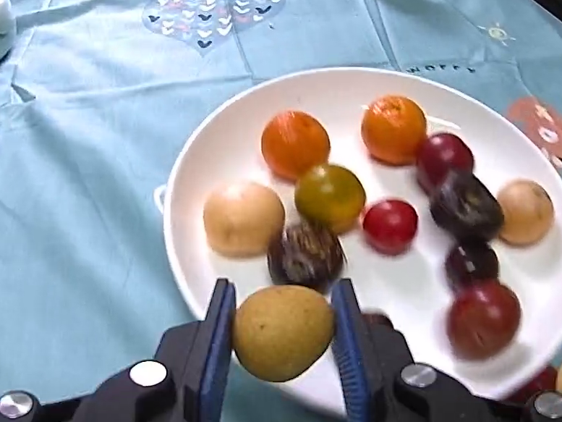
**Pick right or left: which side of the pale tan round fruit @ column 283, row 326 is the small red cherry tomato @ column 388, row 222 on in the image?
a: left b: right**
b

**Does the small red cherry tomato @ column 388, row 222 need to move down or up in the image so that it reaches the pale tan round fruit @ column 283, row 326?
a: up b: down**
b

**Is the small red cherry tomato @ column 388, row 222 too wide for a parallel gripper with a 2 inches stroke?
a: Yes b: No**
b

